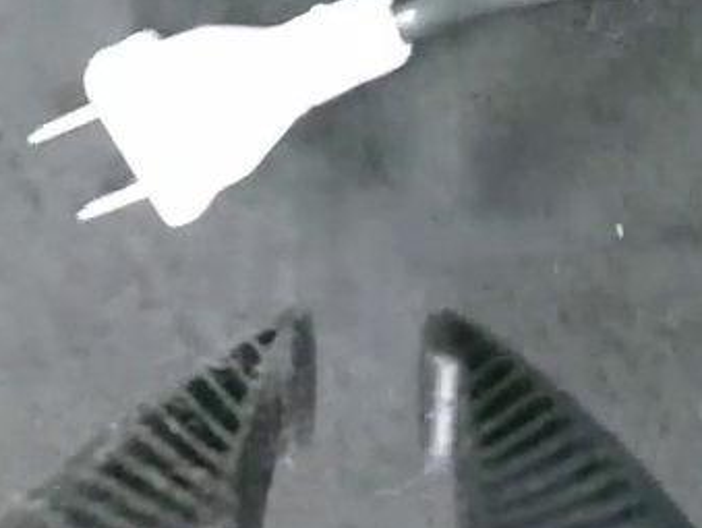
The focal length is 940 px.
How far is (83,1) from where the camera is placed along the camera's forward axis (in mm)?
128

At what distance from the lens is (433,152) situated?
0.436 feet

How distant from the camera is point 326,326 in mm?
150

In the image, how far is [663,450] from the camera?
0.510ft

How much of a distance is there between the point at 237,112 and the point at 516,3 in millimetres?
41

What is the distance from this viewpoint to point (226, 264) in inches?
5.75

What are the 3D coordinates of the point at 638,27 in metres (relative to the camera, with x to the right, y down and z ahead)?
(0.038, -0.031, 0.121)

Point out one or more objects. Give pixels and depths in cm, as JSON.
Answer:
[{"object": "white two-prong plug", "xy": [226, 100], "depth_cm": 13.1}]

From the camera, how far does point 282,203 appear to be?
0.140 meters

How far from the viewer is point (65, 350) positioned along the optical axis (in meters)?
0.157

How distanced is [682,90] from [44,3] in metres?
0.088

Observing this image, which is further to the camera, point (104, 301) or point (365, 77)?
point (104, 301)

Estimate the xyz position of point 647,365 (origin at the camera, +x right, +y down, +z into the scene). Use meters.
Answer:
(0.046, 0.016, 0.147)

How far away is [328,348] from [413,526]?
0.132ft

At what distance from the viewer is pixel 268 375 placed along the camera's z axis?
0.374 ft

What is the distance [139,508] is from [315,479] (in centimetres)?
7.5

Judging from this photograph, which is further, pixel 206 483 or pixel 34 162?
pixel 34 162

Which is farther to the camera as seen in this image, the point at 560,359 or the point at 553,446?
the point at 560,359
